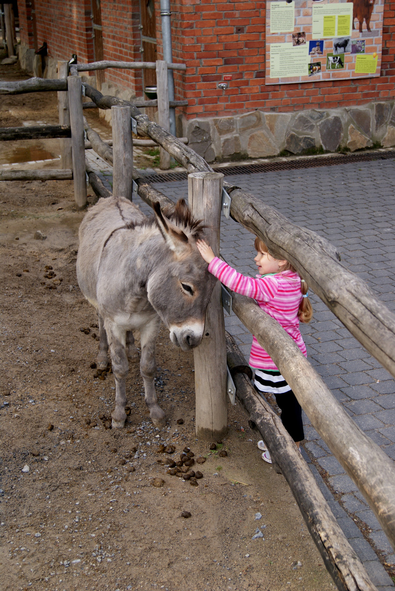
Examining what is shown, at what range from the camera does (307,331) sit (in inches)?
187

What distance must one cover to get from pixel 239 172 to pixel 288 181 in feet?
3.02

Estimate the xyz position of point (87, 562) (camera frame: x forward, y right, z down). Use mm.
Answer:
(2664, -525, 1274)

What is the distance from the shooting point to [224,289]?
3146 millimetres

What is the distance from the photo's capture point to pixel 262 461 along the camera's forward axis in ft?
11.1

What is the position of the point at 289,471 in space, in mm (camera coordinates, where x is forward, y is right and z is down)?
(2498, 412, 790)

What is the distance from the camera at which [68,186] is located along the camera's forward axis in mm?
9016

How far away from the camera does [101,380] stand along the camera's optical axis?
14.0 feet

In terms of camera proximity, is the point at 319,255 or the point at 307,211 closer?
the point at 319,255

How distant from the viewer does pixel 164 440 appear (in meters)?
3.65

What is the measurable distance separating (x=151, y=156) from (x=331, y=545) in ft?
28.6

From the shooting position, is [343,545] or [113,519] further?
[113,519]

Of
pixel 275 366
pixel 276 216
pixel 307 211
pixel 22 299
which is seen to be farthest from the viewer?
pixel 307 211

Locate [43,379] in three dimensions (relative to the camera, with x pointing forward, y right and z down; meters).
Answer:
(4.22, -1.16, 0.64)

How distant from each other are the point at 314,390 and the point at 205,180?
140 centimetres

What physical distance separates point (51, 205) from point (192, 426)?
531 centimetres

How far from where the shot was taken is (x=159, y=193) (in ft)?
15.5

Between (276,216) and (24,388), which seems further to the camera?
(24,388)

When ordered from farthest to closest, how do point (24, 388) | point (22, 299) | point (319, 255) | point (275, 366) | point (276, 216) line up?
point (22, 299)
point (24, 388)
point (275, 366)
point (276, 216)
point (319, 255)

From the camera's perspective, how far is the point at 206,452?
3.47 meters

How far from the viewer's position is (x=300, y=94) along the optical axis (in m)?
9.52

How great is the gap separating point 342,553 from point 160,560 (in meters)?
1.00

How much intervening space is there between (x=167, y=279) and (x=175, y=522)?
1.27 metres
